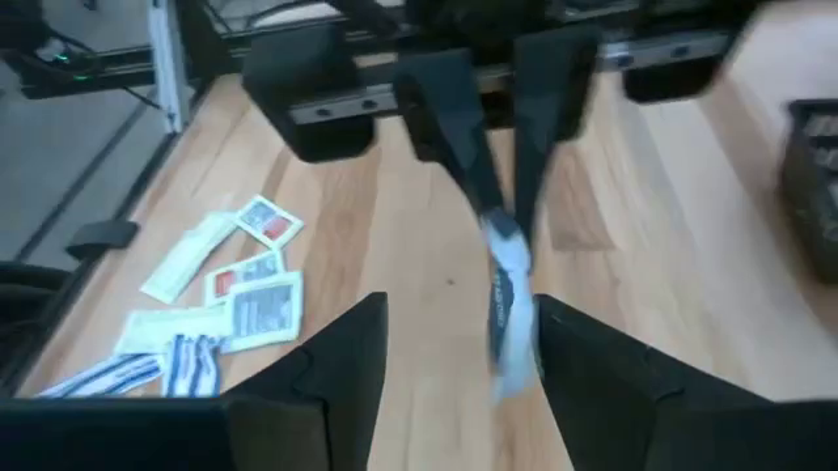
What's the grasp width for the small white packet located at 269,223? about 0.030 m
